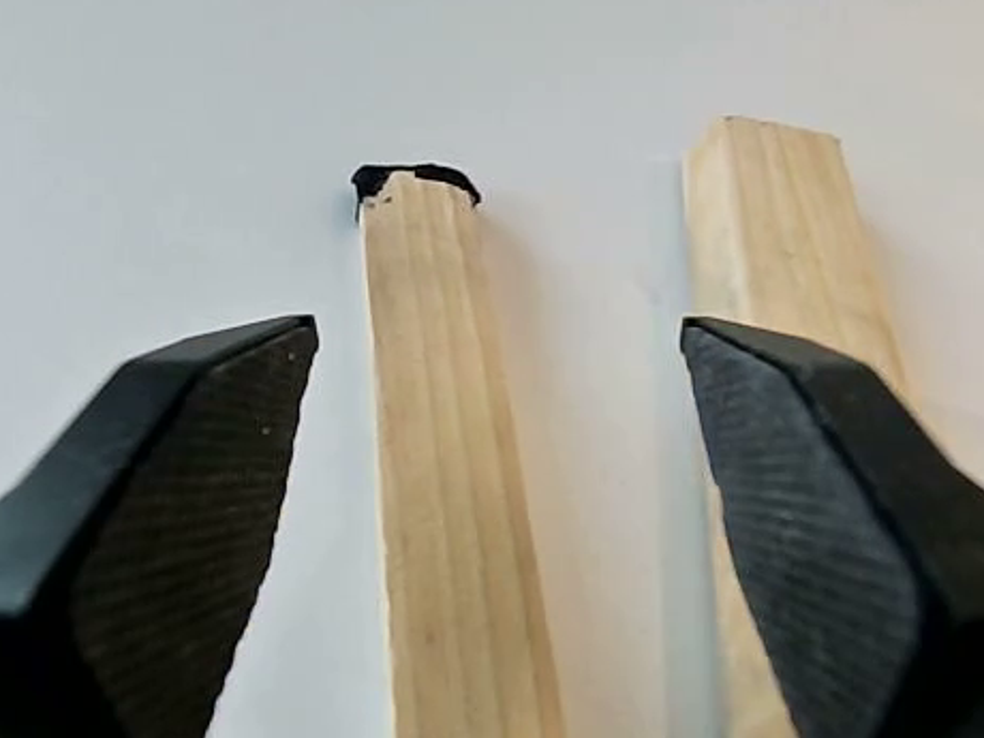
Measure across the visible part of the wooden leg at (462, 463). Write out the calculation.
Real size ≈ 2.5 cm
Edges: (378, 471), (517, 459)
Size in pixels = √((517 - 378)² + (471 - 459)²) = 140 px
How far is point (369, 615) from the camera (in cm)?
10.9
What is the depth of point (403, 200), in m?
0.147
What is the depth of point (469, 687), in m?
0.100
